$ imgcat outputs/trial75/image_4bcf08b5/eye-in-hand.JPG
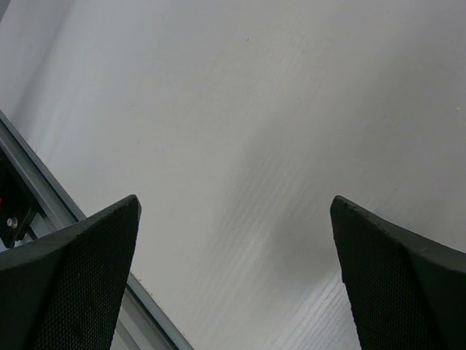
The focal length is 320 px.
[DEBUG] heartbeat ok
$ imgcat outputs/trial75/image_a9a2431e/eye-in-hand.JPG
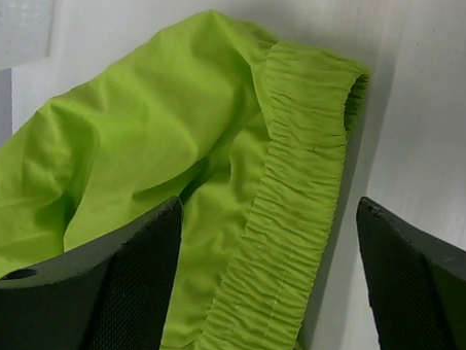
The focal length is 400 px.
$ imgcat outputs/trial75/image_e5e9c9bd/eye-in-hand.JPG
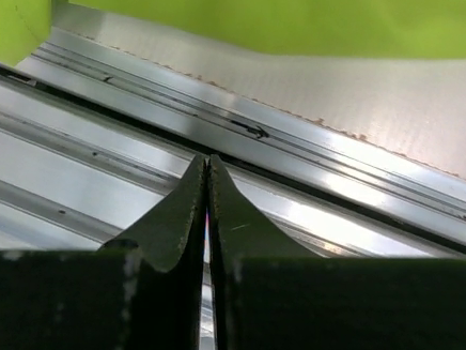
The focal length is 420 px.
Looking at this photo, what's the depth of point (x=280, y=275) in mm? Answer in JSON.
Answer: {"result_mm": 37}
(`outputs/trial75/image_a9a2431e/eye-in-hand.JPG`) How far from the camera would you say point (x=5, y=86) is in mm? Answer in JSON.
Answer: {"result_mm": 688}
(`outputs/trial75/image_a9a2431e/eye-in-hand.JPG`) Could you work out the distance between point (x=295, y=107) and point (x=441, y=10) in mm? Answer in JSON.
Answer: {"result_mm": 86}
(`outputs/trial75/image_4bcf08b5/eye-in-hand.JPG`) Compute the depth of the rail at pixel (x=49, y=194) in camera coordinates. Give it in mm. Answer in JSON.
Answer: {"result_mm": 365}
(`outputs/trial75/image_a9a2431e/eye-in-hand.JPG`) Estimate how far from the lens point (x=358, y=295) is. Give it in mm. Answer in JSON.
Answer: {"result_mm": 242}
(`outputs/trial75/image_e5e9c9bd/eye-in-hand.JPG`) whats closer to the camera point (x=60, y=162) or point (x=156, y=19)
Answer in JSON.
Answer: {"result": "point (x=156, y=19)"}
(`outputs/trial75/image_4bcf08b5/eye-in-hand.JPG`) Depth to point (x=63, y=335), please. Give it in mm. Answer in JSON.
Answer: {"result_mm": 90}
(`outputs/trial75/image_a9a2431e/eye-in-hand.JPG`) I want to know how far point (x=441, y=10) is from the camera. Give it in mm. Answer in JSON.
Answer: {"result_mm": 186}
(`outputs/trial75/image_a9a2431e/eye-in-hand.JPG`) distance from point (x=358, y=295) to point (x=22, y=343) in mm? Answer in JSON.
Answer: {"result_mm": 207}
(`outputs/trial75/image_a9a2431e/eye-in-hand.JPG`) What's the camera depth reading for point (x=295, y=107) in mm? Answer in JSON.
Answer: {"result_mm": 200}
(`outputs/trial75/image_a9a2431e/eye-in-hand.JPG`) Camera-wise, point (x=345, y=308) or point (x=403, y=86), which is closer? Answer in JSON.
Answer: {"result": "point (x=403, y=86)"}
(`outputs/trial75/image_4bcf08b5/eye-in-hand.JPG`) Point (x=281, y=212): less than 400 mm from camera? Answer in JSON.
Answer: {"result": true}
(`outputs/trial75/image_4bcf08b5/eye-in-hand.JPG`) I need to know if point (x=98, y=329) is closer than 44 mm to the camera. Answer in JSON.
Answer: {"result": false}
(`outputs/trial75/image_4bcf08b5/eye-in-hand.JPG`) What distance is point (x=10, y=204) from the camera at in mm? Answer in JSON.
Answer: {"result_mm": 378}
